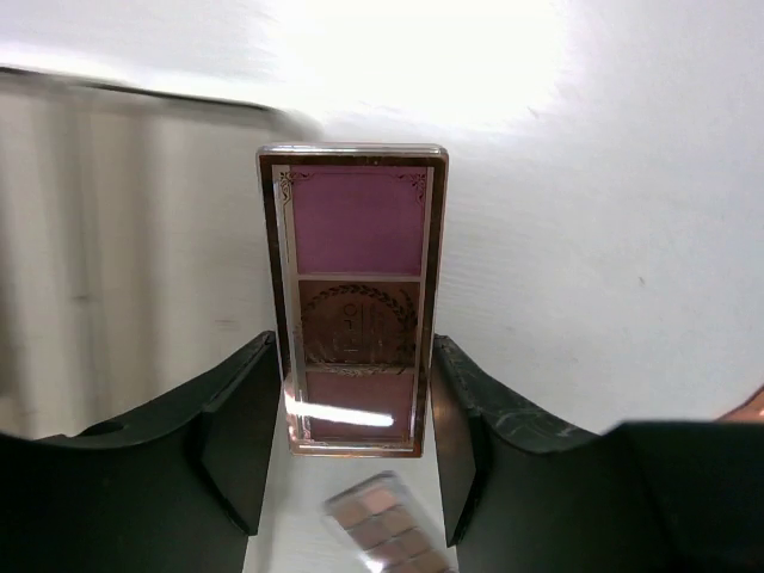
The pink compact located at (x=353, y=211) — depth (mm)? 116 mm.
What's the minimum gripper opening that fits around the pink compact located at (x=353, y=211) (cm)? 4.4 cm.
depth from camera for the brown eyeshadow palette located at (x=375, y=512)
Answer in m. 0.290 m.
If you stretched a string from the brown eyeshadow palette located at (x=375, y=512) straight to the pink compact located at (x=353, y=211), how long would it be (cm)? 23.4 cm.
